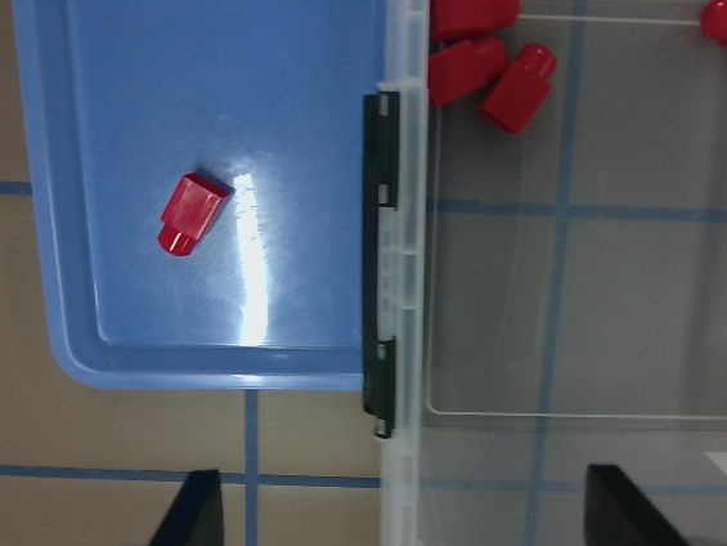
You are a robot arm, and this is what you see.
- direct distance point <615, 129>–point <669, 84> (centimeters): 5
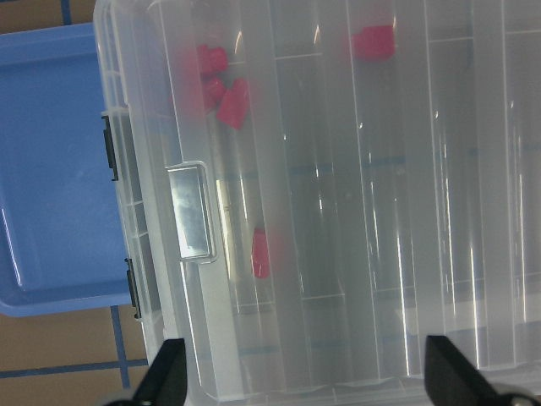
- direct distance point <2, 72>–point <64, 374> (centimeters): 40
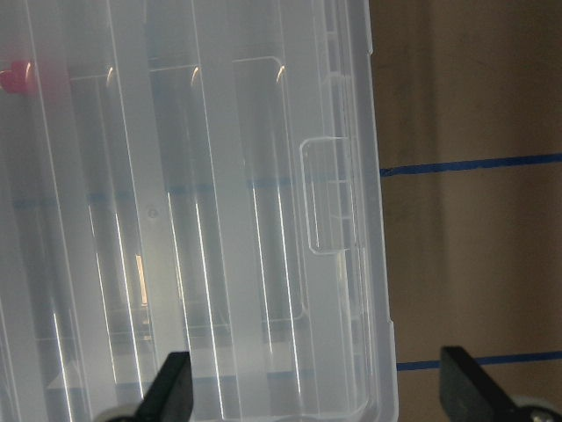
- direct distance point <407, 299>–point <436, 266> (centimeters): 5
